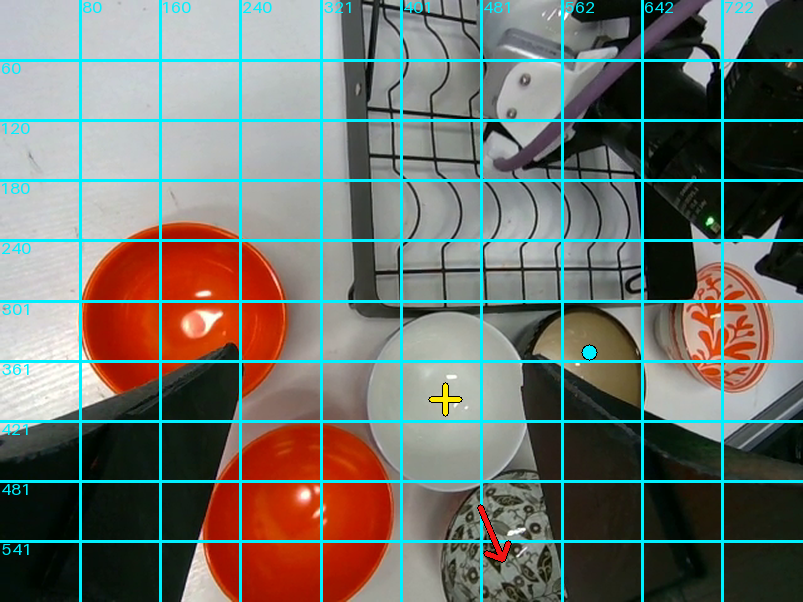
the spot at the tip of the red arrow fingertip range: 30.8 centimeters.
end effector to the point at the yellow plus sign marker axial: 10.9 centimeters.
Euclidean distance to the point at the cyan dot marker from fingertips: 31.1 centimeters.
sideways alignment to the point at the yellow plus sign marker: Right 4.1 centimeters.
